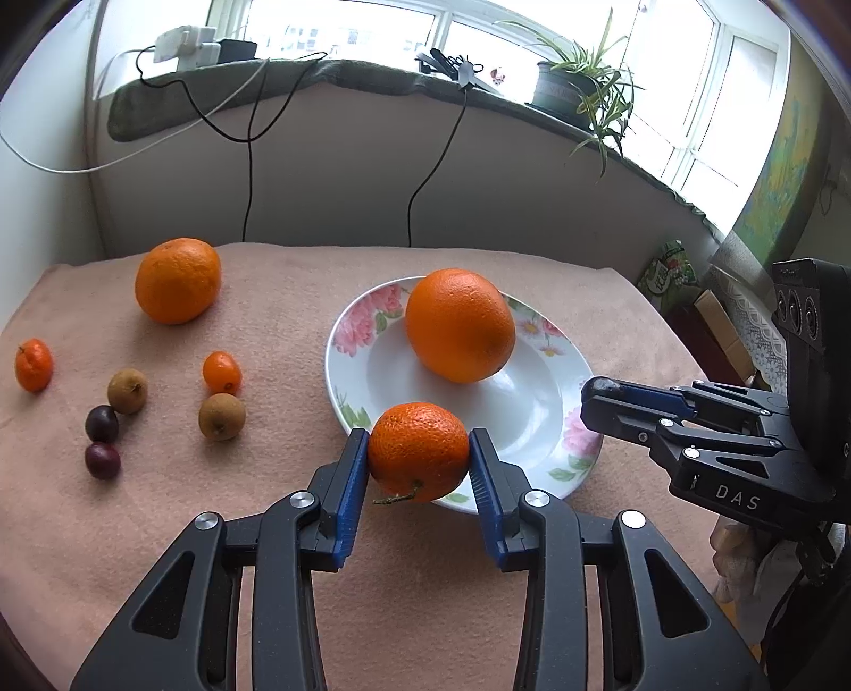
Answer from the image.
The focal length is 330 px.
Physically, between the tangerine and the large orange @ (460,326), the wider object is the large orange.
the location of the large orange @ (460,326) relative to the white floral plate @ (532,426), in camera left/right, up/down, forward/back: 2.0 in left, 2.4 in up and 0.9 in back
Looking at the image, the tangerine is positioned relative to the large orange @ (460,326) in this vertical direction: down.
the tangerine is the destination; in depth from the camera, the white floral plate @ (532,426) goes closer
